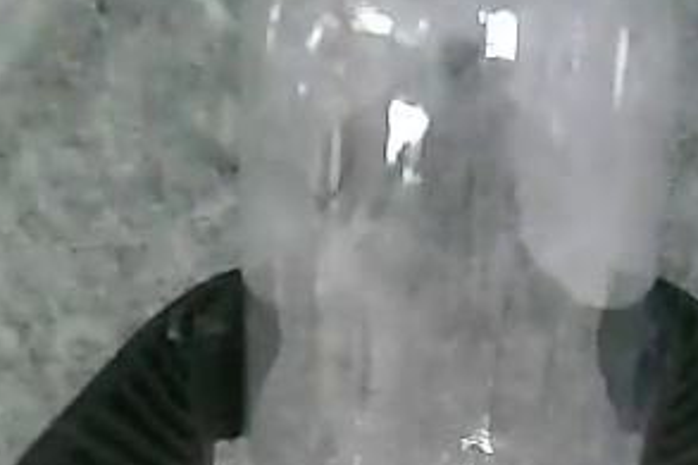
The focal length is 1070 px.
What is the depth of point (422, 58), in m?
0.117
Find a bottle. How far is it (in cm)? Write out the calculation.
Location: (453, 163)
Endpoints: (244, 189), (666, 196)
Span in the image = sqrt((666 - 244)^2 + (196 - 189)^2) = 422 px
True span: about 5.0 cm
Depth = focal length * true span / span in the image = 1070 * 5.0 / 422 = 12.7 cm
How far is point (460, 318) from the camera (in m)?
0.128
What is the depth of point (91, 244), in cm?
12.8
